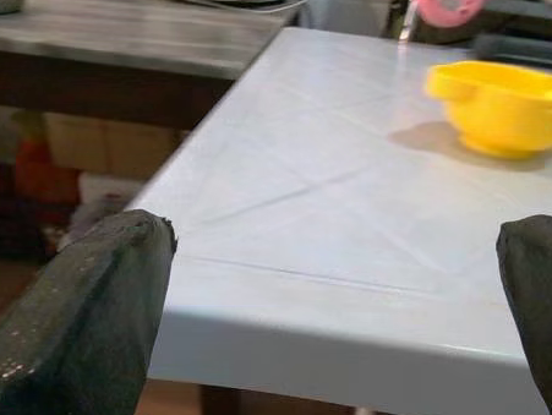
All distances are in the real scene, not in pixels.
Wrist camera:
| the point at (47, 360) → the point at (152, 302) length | 1.3 inches |
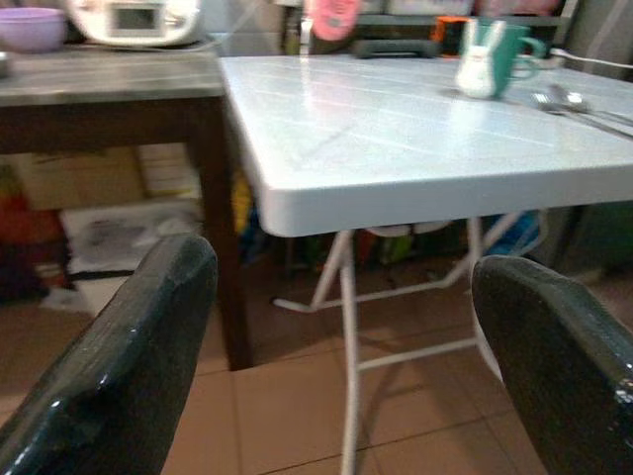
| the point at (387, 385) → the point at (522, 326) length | 39.5 inches |
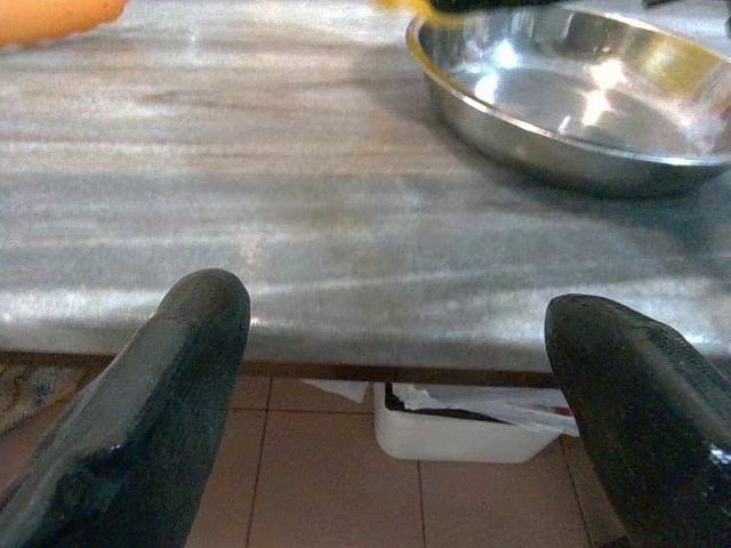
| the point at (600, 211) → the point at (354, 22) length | 6.9 inches |
